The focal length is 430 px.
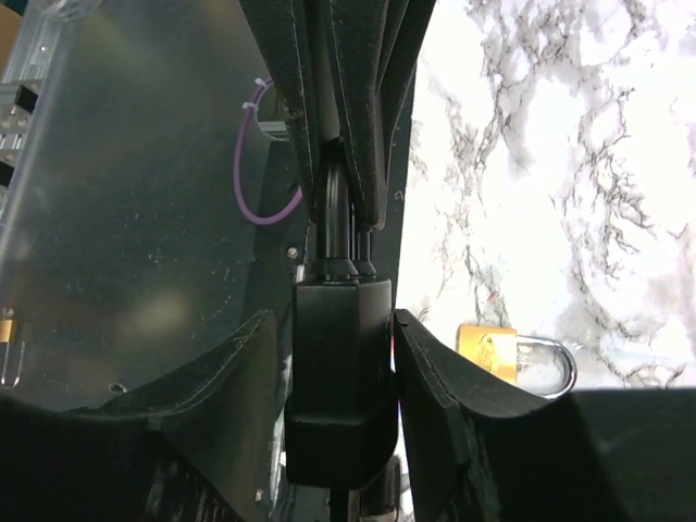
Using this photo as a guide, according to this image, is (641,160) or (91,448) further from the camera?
(641,160)

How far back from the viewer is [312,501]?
39.3cm

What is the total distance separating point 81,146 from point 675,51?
0.711 metres

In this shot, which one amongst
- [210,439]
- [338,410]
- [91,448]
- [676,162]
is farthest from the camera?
[676,162]

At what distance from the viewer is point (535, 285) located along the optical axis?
1.306 feet

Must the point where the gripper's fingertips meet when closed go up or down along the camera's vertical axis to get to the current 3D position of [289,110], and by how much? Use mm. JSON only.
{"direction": "up", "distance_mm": 57}

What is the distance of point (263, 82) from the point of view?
526 millimetres

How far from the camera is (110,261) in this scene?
1.678ft

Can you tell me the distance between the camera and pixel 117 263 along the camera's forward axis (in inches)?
20.00

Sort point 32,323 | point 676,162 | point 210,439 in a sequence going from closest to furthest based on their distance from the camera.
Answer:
point 210,439 → point 676,162 → point 32,323

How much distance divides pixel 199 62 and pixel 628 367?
0.601m

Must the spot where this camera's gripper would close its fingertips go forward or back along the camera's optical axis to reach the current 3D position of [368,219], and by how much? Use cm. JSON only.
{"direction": "back", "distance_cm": 3.1}

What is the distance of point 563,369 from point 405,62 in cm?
34.0

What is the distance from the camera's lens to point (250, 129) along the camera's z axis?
515 millimetres

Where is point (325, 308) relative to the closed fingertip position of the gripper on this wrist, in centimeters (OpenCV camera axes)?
(0.0, -0.9, -4.9)

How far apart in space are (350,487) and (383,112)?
0.098 meters

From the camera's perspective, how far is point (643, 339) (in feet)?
1.202

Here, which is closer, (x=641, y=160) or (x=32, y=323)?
(x=641, y=160)

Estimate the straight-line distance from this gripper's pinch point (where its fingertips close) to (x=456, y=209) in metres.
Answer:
0.316

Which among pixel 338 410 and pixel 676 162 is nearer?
pixel 338 410

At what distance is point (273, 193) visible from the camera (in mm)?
484

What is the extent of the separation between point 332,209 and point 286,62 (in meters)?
0.036

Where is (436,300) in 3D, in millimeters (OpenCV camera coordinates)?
(83, 36, 415)

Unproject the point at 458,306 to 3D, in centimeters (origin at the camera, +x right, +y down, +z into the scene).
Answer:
(10.3, 4.1, 40.9)

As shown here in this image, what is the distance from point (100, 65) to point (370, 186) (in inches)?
26.28

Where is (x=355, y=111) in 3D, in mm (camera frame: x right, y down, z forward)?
(1, -36, 101)

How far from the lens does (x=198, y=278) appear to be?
47.8 cm
